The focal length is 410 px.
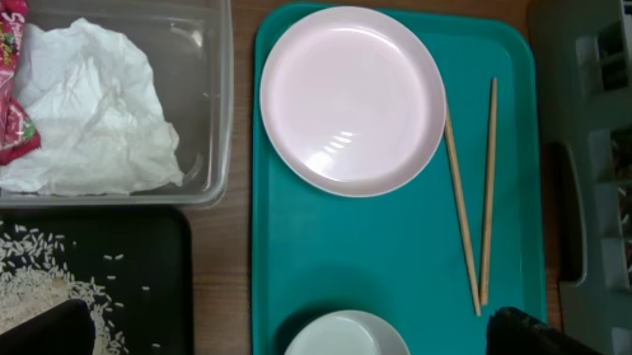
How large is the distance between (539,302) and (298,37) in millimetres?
366

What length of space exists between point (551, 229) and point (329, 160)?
263 millimetres

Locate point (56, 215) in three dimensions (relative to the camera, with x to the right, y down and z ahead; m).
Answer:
(-0.225, 0.033, 0.344)

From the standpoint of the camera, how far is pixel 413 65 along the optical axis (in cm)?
43.0

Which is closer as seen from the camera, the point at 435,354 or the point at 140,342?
the point at 140,342

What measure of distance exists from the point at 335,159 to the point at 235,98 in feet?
0.369

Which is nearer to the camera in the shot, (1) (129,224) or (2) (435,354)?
(1) (129,224)

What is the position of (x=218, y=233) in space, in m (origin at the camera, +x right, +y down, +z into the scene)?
(-0.092, 0.052, 0.380)

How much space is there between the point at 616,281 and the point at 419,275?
18.5cm

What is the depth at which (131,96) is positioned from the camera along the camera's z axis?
1.132 feet

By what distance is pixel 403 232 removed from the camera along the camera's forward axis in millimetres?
423

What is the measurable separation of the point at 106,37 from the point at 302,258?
0.265m

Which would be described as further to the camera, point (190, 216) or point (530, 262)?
point (530, 262)

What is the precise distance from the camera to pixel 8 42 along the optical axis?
306 millimetres

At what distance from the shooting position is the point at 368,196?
1.316 ft

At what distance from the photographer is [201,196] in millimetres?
323

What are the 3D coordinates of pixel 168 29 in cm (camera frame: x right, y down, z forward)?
(-13.9, -13.9, 38.0)

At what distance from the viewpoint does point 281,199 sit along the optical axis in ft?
1.298

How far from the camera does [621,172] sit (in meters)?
0.406

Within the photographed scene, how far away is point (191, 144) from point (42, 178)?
123 mm

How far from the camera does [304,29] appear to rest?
0.398 m
